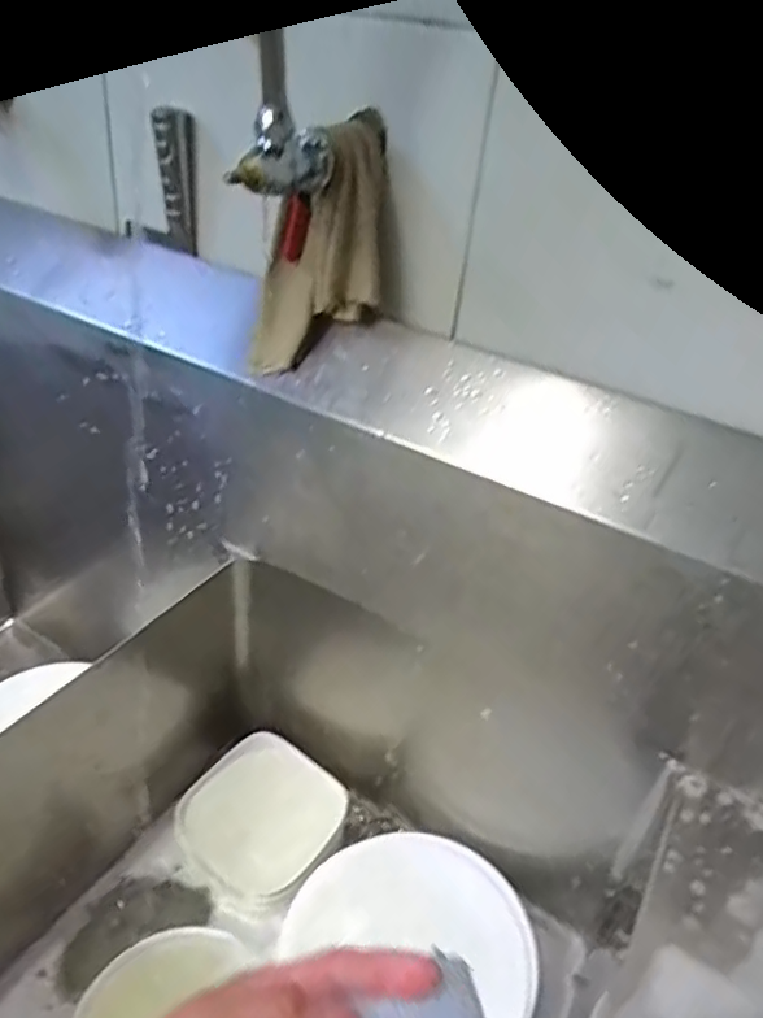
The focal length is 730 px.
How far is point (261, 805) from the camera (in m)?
0.75
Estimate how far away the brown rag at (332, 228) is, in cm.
62.0
